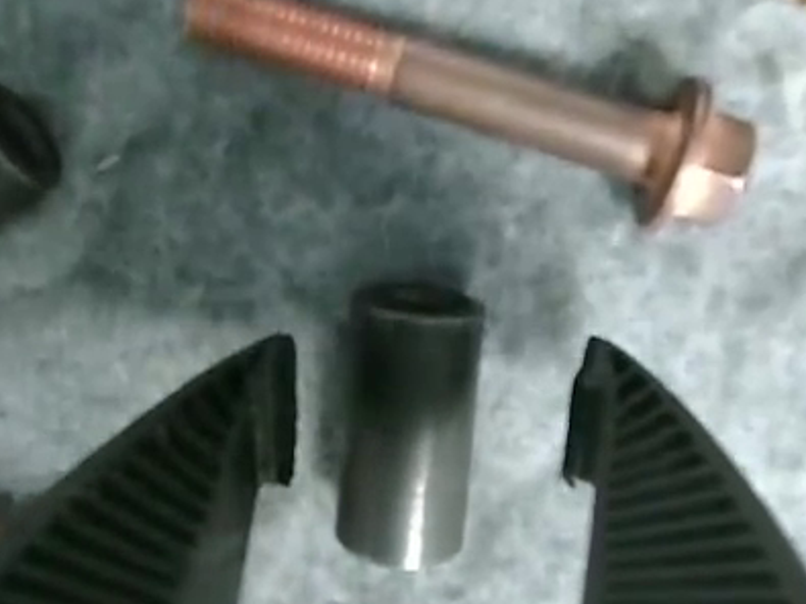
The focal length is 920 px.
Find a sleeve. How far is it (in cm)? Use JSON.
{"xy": [409, 421], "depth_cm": 11.5}
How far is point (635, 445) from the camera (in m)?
0.101
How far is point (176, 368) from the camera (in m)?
0.128
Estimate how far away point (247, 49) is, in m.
0.117
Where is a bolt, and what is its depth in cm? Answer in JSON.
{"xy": [484, 92], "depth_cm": 11.4}
